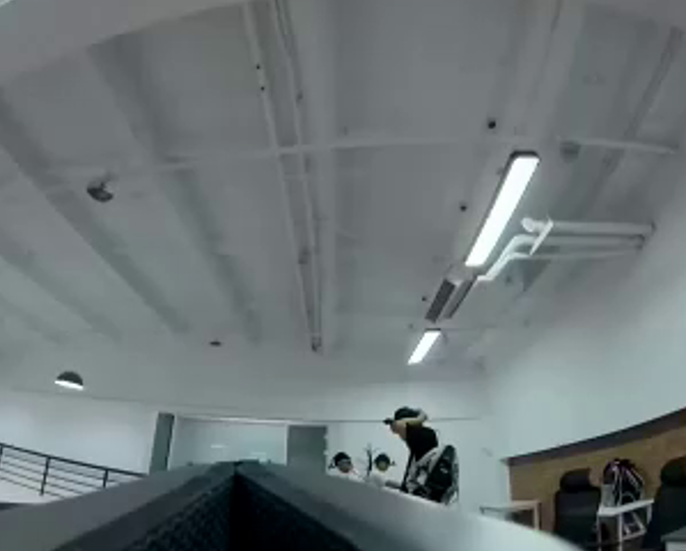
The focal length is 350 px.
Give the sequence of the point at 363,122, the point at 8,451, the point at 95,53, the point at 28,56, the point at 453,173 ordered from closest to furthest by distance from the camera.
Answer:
the point at 28,56
the point at 95,53
the point at 363,122
the point at 453,173
the point at 8,451

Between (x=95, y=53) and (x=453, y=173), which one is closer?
(x=95, y=53)

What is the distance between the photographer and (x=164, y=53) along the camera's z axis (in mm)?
1717

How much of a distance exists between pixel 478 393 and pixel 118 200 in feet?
18.927

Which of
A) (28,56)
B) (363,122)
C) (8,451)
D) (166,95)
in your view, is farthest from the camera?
(8,451)

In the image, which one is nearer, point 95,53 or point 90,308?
point 95,53

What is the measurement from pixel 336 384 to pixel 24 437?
5.938m

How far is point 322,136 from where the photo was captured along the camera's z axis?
7.610 ft

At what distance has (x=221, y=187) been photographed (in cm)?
275.6

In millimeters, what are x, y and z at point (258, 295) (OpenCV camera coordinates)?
(-1086, 253, 4369)

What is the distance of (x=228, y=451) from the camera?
5705 mm

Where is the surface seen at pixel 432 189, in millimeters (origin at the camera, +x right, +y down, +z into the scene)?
(756, -708, 2927)

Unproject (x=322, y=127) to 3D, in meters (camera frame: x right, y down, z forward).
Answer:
(-0.107, -0.997, 2.261)

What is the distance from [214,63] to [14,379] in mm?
7207

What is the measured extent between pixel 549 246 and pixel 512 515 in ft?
12.568

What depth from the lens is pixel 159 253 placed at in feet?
11.374

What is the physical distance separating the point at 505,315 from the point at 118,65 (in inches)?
190.00

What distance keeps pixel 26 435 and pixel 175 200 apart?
19.108 ft

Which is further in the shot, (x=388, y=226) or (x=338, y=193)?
(x=388, y=226)

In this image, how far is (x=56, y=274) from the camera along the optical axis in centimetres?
353.1

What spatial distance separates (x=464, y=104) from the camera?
2.264 metres

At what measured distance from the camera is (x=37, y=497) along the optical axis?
3.665 m

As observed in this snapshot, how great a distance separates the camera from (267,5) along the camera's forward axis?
1581 mm
